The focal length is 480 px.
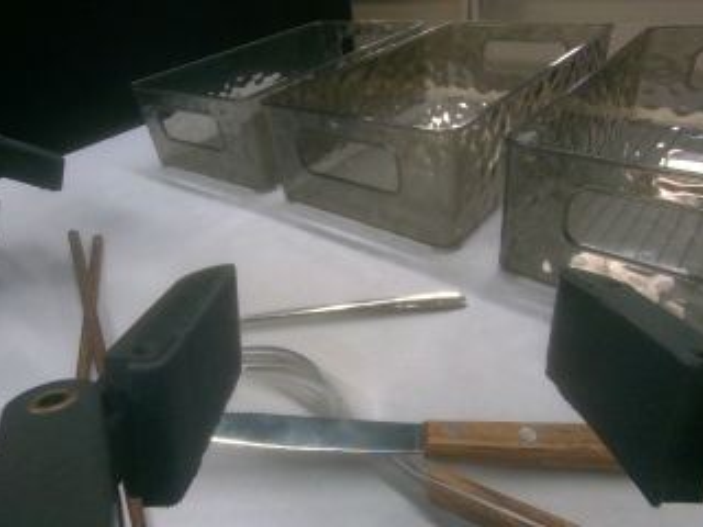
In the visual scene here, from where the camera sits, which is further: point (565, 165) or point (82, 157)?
point (82, 157)

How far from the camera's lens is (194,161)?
418 millimetres

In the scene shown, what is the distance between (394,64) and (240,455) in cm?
37.7

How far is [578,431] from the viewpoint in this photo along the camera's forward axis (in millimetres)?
169

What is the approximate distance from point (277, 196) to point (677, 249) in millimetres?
265

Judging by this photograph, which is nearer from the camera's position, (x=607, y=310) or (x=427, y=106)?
(x=607, y=310)

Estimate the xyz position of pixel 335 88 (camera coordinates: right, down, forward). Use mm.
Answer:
(-13, -143, 391)

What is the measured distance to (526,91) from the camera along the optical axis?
0.296 metres

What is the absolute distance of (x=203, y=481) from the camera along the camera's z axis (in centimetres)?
18.4

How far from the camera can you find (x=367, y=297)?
26.4 cm

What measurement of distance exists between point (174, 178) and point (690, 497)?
430mm

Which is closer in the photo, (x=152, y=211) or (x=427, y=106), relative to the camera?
(x=152, y=211)

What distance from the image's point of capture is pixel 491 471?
17.5cm

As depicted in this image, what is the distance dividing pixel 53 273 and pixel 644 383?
35.1 centimetres

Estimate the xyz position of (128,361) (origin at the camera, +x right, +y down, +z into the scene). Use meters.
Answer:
(-0.031, 0.013, 0.065)

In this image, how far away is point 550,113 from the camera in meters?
0.258

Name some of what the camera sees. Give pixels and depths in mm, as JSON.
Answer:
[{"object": "knife", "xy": [381, 435], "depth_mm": 176}]

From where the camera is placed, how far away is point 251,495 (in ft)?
0.583
